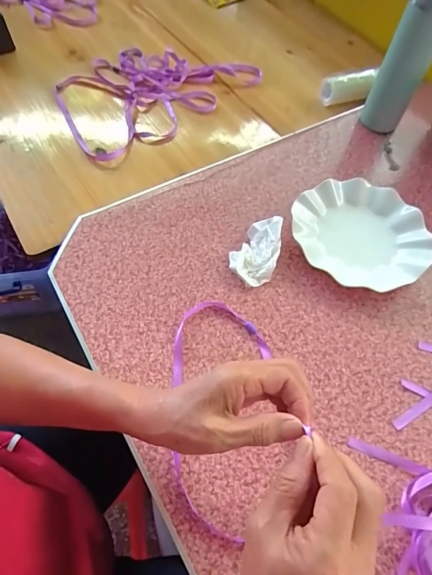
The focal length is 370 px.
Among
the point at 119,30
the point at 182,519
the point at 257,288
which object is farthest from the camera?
the point at 119,30

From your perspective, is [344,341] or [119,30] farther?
[119,30]

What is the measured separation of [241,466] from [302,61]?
0.784 metres

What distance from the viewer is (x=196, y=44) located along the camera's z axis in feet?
3.000

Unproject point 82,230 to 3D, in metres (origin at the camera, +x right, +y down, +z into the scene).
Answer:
(-0.181, -0.077, 0.502)

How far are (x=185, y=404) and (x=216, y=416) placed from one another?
0.084 ft

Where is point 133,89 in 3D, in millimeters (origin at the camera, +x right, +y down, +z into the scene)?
(-155, -373, 695)

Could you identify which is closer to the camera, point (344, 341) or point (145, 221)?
point (344, 341)

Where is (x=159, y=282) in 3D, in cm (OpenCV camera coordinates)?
(-7.2, -0.7, 47.0)

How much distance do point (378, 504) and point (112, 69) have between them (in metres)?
0.817

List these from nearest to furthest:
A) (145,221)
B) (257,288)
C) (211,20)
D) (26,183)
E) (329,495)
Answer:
1. (329,495)
2. (257,288)
3. (145,221)
4. (26,183)
5. (211,20)

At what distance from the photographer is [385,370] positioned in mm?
426

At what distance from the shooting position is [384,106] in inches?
23.66

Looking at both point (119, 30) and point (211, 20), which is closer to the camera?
point (119, 30)

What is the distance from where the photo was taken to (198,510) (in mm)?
344

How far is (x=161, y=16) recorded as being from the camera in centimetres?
86.1

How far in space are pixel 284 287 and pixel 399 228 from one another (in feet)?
0.630

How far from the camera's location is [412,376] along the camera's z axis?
0.423m

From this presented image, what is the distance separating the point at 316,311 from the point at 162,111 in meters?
0.466

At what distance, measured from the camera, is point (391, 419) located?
39.9 cm

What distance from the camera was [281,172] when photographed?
577 millimetres

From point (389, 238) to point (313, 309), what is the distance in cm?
16.2

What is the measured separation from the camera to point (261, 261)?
480mm
